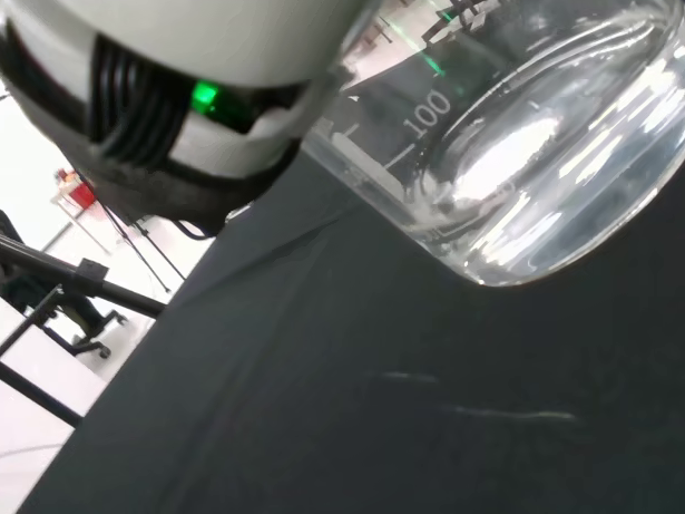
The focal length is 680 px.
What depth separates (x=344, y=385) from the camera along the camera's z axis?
0.37 m

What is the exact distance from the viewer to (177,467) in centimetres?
43.0

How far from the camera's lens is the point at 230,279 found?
2.153ft

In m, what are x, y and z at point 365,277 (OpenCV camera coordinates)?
(0.016, 0.013, 0.452)

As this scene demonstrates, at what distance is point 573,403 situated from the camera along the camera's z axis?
0.25 meters

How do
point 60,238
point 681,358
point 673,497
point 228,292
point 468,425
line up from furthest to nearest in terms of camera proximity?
point 60,238 → point 228,292 → point 468,425 → point 681,358 → point 673,497

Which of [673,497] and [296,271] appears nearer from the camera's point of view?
[673,497]

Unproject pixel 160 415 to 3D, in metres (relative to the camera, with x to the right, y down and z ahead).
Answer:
(-0.136, 0.119, 0.514)

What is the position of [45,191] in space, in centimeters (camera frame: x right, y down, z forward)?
(-183.5, -40.7, 424.9)

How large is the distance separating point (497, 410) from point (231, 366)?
264 mm

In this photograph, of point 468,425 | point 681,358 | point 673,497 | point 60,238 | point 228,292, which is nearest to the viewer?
point 673,497

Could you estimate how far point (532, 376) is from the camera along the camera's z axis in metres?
0.28

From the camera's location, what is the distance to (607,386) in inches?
9.66

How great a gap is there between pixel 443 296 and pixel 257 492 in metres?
0.14

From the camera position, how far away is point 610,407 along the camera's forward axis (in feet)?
0.78

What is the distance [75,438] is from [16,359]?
1.66 meters

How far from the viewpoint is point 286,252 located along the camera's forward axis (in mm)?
600

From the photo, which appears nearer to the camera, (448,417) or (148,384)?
(448,417)

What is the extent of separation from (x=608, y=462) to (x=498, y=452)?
0.04 m

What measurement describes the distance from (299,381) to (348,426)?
76 millimetres

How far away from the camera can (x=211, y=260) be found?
2.490 feet

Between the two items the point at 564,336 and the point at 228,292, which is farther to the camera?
the point at 228,292

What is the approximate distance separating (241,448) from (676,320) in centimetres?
24.6
